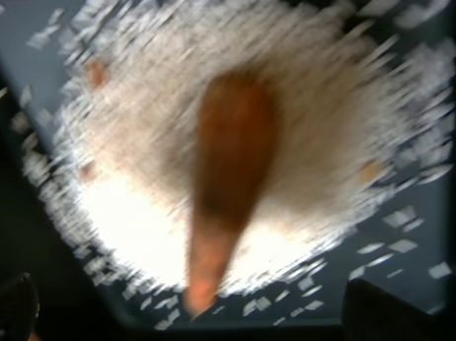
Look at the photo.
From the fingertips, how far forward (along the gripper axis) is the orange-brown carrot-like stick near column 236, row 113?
Along the gripper's pointing direction, the orange-brown carrot-like stick near column 236, row 113 lies ahead of the fingertips by 3.1 cm.

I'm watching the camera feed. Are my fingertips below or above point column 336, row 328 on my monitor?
The fingertips appear above point column 336, row 328 in the photo.

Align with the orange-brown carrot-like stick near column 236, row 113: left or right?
To grasp the orange-brown carrot-like stick near column 236, row 113, the jaws have to slide right.

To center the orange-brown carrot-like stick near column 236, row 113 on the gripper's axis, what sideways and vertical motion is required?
Aligning the claw with the orange-brown carrot-like stick near column 236, row 113 in the gripper frame takes 1.5 cm right and 4.5 cm up.

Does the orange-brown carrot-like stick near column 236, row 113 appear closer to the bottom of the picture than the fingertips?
No.

